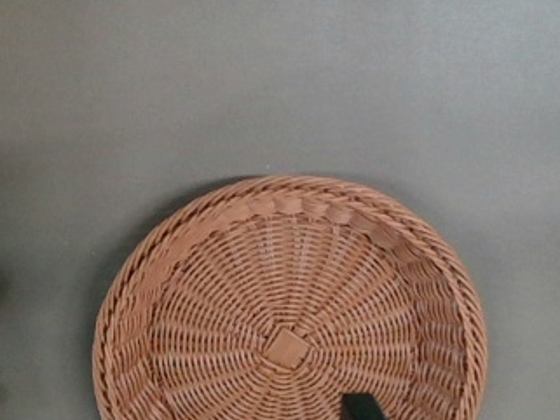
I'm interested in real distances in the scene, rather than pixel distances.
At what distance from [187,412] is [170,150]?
0.705 ft

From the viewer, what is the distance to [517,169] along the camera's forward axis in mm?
550

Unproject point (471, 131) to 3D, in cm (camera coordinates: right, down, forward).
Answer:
(14.9, -6.2, 53.9)

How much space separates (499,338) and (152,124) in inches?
13.24

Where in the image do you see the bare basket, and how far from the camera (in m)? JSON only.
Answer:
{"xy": [290, 354], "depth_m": 0.547}

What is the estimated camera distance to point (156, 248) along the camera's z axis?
1.595 ft

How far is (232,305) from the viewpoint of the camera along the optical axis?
536mm

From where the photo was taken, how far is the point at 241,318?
539 millimetres

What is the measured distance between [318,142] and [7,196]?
24.7 cm

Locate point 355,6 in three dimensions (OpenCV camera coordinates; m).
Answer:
(0.056, -0.154, 0.509)

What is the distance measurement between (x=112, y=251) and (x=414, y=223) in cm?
23.4

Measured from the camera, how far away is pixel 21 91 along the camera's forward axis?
0.500 m

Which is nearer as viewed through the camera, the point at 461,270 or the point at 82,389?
the point at 461,270

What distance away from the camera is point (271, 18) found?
506 millimetres

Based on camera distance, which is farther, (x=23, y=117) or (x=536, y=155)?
(x=536, y=155)

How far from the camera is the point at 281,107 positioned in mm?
521

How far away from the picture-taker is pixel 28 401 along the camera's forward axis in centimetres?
55.5

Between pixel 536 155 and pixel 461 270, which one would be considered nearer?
pixel 461 270
